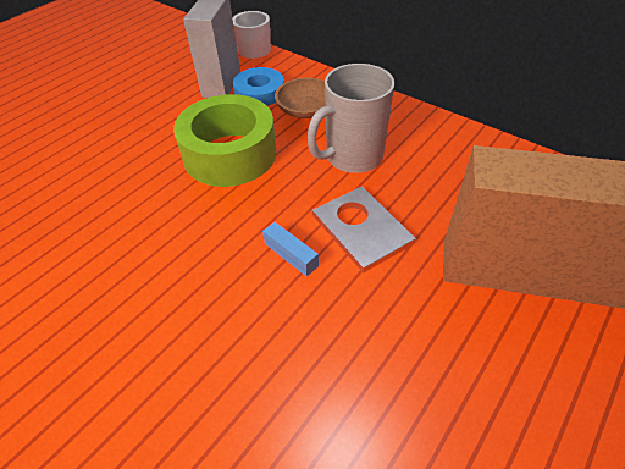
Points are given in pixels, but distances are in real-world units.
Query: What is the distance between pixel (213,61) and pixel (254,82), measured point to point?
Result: 7.4 centimeters.
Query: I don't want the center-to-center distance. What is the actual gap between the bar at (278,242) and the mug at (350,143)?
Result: 9.6 centimeters.
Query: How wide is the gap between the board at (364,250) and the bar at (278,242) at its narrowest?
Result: 3.2 centimeters.
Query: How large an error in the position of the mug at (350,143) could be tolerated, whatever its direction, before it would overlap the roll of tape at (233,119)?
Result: 4.9 centimeters.
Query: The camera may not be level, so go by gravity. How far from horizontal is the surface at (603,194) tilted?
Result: 0°.
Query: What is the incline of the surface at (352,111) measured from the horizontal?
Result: 89°.
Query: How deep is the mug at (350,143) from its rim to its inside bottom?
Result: 9.6 centimeters.
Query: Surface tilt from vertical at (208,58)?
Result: 0°.
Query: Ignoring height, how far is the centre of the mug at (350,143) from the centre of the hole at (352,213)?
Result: 10.8 centimeters.
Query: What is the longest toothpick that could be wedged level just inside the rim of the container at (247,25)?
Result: 4.8 centimeters.
